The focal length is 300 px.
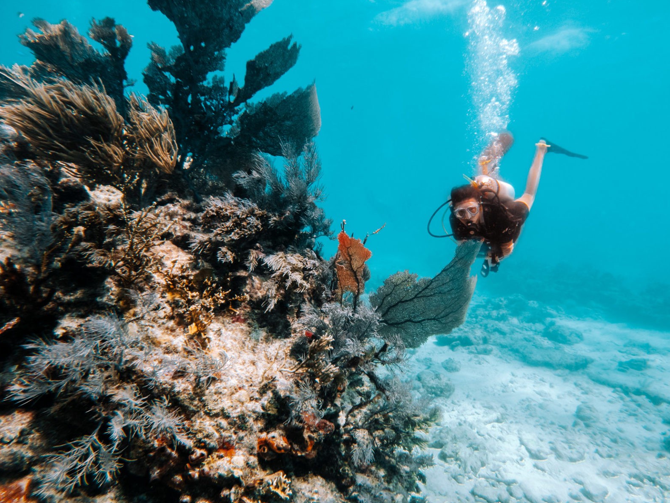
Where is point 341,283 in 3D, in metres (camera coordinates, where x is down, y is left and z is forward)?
(0.35, -0.09, 3.22)

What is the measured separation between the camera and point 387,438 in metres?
3.32

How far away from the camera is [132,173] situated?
10.6ft

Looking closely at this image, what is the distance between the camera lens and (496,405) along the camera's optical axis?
10.1 m

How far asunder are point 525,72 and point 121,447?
210 feet

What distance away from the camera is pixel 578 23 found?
3334 cm

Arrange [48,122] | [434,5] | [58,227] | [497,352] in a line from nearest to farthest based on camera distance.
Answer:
1. [58,227]
2. [48,122]
3. [497,352]
4. [434,5]

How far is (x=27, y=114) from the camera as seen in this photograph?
287 cm

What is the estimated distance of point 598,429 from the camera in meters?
9.19

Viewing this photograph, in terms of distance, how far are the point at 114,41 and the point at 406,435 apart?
6771 mm

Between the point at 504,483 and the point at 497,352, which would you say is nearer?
the point at 504,483

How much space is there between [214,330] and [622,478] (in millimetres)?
11366

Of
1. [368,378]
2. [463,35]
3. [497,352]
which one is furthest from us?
[463,35]

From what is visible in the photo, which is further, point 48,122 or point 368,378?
point 368,378

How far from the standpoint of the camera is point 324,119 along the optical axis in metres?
74.6

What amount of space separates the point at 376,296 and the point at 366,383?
1170 millimetres

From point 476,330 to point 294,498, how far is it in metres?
17.9

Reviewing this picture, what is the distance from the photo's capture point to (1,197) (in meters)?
2.22

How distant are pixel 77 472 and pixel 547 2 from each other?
47663 mm

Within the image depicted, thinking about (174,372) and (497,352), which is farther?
(497,352)

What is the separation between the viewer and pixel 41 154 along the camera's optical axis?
3061 millimetres

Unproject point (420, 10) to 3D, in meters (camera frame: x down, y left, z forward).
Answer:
(-28.97, -10.57, 34.67)

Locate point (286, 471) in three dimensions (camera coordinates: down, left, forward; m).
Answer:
(1.77, 0.36, 2.46)
